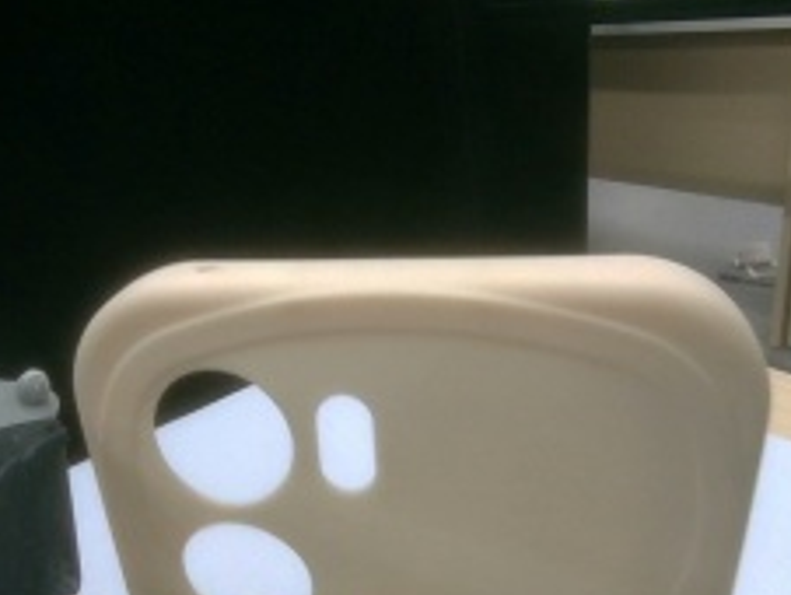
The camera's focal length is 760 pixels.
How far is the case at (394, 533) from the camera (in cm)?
7.9
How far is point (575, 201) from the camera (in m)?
1.41
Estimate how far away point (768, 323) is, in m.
1.80
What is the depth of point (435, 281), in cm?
6.4
